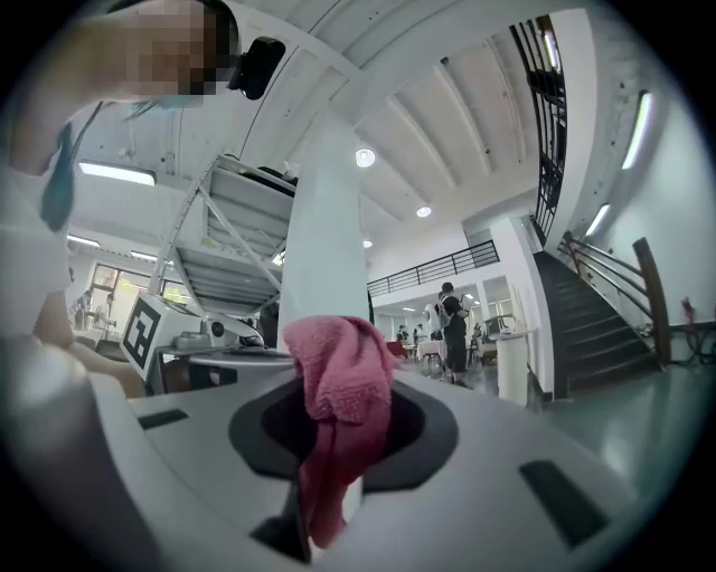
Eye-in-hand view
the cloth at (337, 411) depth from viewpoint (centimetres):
6.9
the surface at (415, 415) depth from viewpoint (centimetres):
6.0
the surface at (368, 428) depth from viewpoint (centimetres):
6.9
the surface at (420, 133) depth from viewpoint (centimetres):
321.8
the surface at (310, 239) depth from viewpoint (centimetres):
51.0
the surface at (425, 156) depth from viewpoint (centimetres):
390.1
